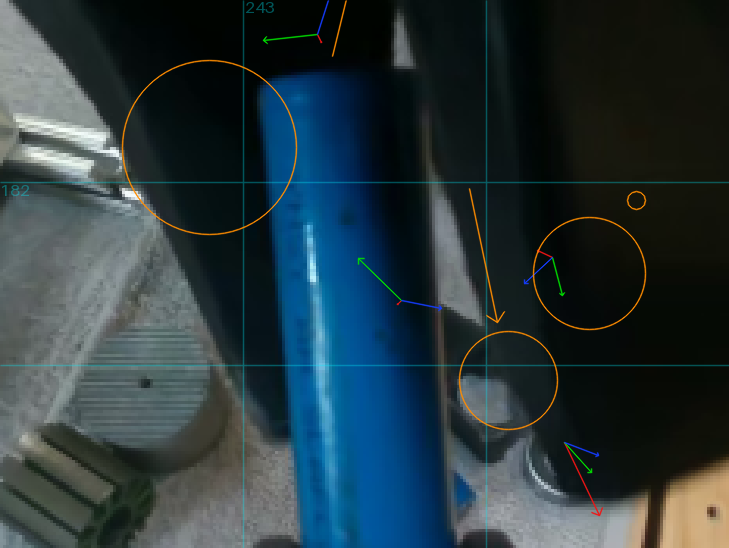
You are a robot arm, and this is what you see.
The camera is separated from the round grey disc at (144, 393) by 32.9 centimeters.
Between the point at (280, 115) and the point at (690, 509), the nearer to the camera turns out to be the point at (280, 115).
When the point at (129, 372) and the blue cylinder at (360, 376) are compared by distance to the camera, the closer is the blue cylinder at (360, 376).
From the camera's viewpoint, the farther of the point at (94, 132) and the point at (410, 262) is the point at (94, 132).
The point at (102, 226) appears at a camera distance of 40.1 centimeters.
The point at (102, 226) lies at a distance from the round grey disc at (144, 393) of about 10.1 centimeters.
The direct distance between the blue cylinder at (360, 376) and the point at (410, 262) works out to 1.0 centimeters.
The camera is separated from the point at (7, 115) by 39.3 centimeters.
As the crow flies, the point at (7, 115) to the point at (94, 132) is 3.5 centimeters.
